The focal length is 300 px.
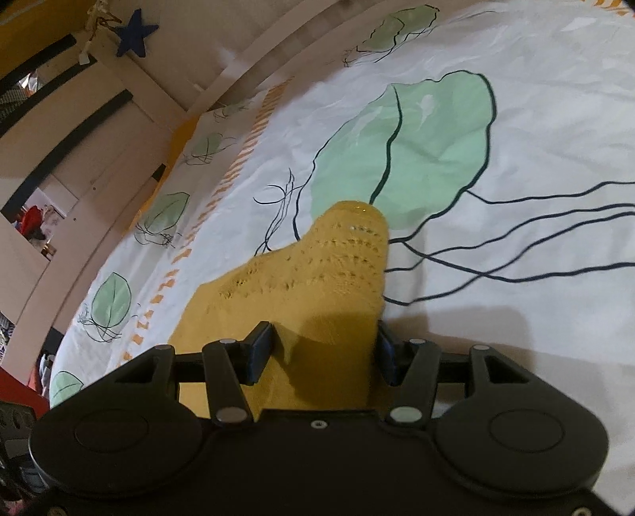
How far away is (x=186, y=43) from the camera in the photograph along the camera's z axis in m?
0.844

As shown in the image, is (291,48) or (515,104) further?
(291,48)

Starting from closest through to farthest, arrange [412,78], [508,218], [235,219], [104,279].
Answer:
[508,218]
[412,78]
[235,219]
[104,279]

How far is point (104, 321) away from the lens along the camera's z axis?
1.691 ft

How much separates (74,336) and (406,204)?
0.722m

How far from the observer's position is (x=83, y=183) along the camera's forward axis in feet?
2.528

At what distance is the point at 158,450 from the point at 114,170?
1.161 meters

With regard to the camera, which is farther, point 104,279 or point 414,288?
point 104,279

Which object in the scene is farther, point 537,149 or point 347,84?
point 347,84

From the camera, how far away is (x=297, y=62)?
32.58 inches

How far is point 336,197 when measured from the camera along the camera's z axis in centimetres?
26.2

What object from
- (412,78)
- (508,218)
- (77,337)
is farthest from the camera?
(77,337)

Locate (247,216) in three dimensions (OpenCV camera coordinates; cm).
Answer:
(-10.0, -6.0, 39.7)

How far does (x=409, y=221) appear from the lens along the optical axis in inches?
6.99

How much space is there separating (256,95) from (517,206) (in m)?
0.987

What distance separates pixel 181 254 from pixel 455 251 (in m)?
0.500

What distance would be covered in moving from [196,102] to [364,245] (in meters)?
1.227

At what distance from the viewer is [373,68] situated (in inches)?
17.37

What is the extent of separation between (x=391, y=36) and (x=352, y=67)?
0.434 ft

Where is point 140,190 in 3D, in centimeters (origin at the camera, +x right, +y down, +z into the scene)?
(-66.5, -26.0, 92.9)

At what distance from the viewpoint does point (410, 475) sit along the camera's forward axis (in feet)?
0.131

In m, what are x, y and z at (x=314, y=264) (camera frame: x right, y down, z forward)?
(-0.003, 0.002, 0.141)

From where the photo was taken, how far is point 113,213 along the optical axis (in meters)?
0.838
